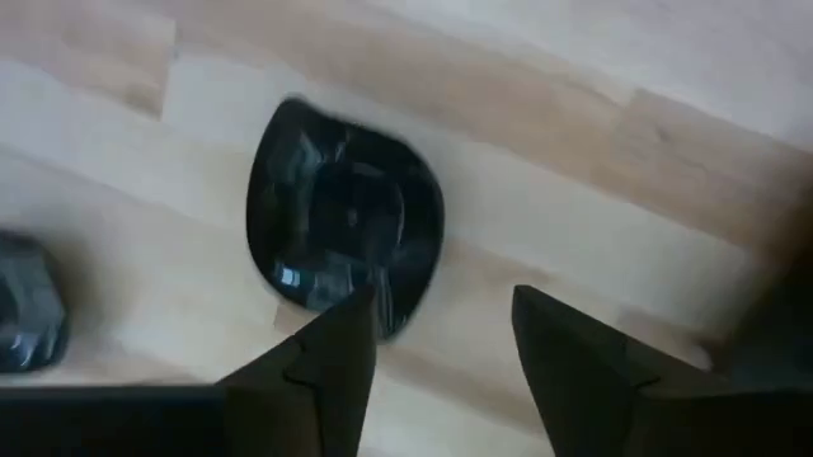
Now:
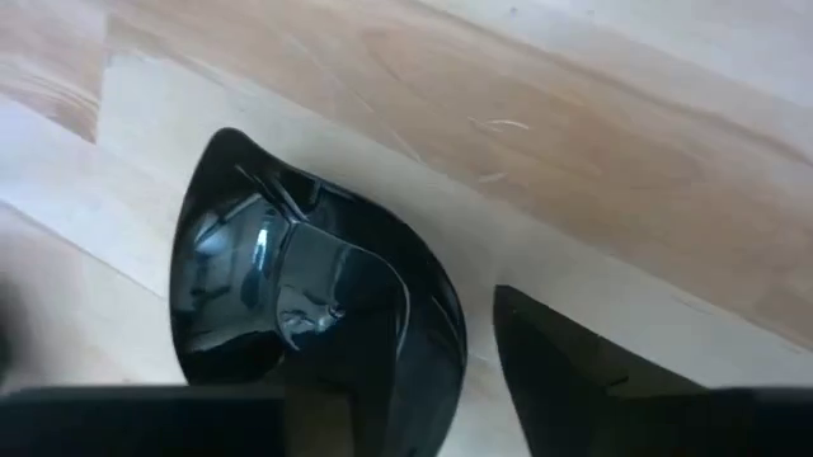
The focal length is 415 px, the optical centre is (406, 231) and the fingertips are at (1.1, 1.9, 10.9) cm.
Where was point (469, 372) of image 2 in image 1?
[445, 247]
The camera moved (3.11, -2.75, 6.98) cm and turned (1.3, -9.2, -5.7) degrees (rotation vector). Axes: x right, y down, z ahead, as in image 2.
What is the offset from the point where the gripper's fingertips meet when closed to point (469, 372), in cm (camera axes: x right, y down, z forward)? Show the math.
Same point in image 1: (445, 247)
Lens distortion: small
Corrected for the turn = (445, 247) rotated by (-1.3, 9.2, 5.7) degrees = (511, 264)
Disparity in y = 264 - 372 = -108 px
Pixels from centre = 264 - 231 = 33 px
Depth = (focal length · move down - pixels from centre · move ahead) / disparity = (415 · (-2.75) - 33 · 6.98) / (-108) = (-1141.25 - 230.34) / (-108) = -1371.59 / (-108) = 12.7 cm
Right of the camera = (x - centre x) · depth / focal length = (469 - 406) · 12.7 / 415 = 1.9 cm
Down from the camera = (y - centre y) · depth / focal length = (372 - 231) · 12.7 / 415 = 4.3 cm
From the fingertips = (right, down, depth) - fingertips = (1.9, 4.3, 12.7) - (1.1, 1.9, 10.9) = (0.8, 2.4, 1.8) cm
Between the fingers? no
